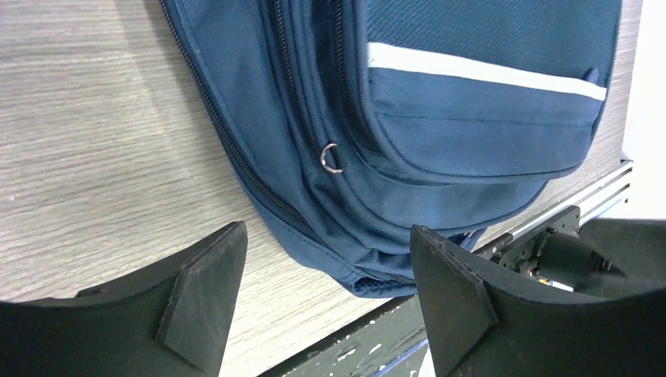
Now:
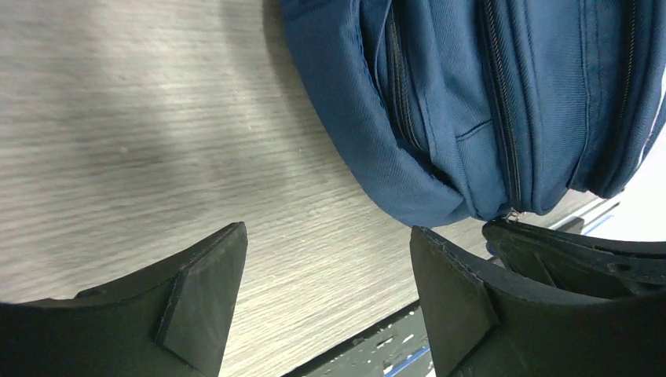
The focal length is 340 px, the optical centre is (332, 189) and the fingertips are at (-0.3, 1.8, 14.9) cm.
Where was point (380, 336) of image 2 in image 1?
[338, 348]
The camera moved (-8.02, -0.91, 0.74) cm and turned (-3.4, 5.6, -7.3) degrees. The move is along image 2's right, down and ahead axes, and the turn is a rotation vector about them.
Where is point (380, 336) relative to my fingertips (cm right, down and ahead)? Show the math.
Match in image 1: (338, 348)
Lens distortion: small
With the camera's turn undone = (338, 348) rotated by (3.4, -5.6, 7.3) degrees = (286, 322)
Parallax in x = 286 - 380 = -94 px
Pixels from centre = 286 - 332 = -46 px
Depth = (focal length × move right - pixels from centre × move ahead) / parallax = (340 × (-8.02) - (-46) × 0.74) / (-94) = (-2726.8 - (-34.04)) / (-94) = -2692.76 / (-94) = 28.6 cm
Right of the camera = (x - centre x) × depth / focal length = (380 - 332) × 28.6 / 340 = 4.0 cm
Down from the camera = (y - centre y) × depth / focal length = (336 - 189) × 28.6 / 340 = 12.4 cm
Offset = (right, down, depth) - fingertips = (4.0, 12.4, 28.6) - (-0.3, 1.8, 14.9) = (4.3, 10.6, 13.7) cm
Between the fingers? no
